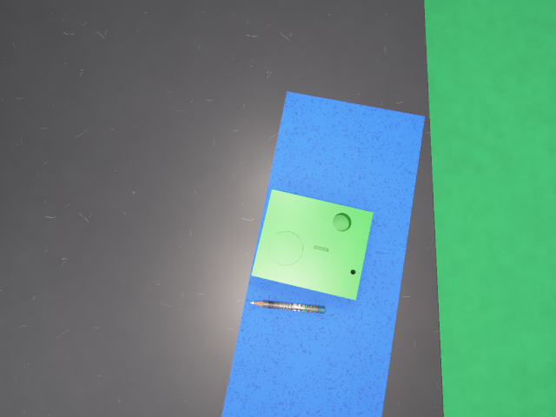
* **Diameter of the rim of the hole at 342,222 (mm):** 27
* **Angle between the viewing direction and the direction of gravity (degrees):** 9
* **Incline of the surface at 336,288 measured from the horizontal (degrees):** 0
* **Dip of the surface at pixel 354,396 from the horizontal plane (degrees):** 0
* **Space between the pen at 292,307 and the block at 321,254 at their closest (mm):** 20
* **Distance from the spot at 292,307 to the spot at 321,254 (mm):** 90
